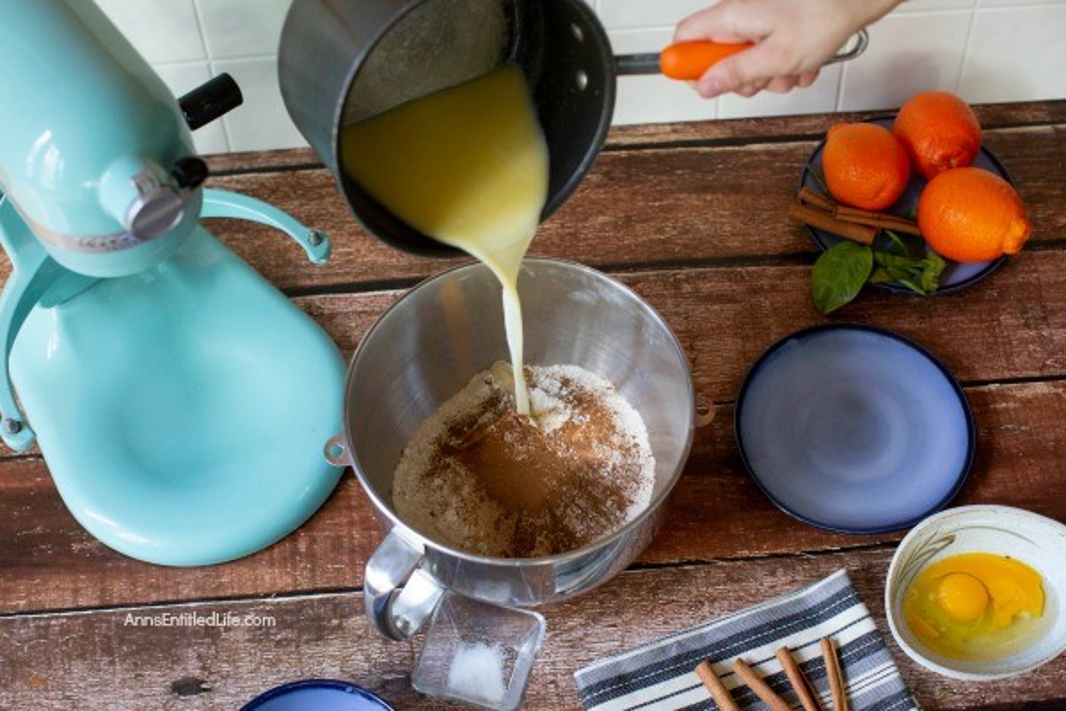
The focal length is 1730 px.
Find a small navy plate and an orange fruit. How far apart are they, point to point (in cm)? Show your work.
Small navy plate: at (855, 429), depth ≈ 115.1 cm
Orange fruit: at (972, 215), depth ≈ 114.3 cm
Difference in the image plane ≈ 16.1 cm
Depth difference = 115.1 − 114.3 = 0.8 cm
Straight-line distance = √(difference in the image plane² + depth difference²) = √(16.1² + 0.8²) = 16.1 cm
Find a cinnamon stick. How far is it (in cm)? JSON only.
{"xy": [857, 214], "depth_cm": 120.1}
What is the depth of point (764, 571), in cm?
110.6
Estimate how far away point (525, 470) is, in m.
1.132
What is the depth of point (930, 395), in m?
1.154
